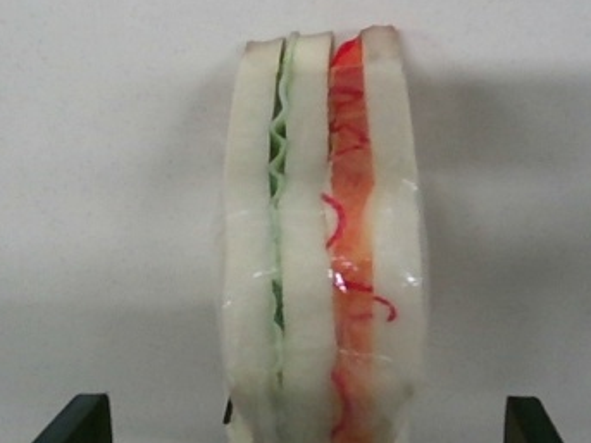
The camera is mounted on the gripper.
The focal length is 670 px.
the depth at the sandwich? 15.4 cm
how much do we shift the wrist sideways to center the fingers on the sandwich Right: 0.3 cm
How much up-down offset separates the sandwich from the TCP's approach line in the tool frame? Up: 2.4 cm
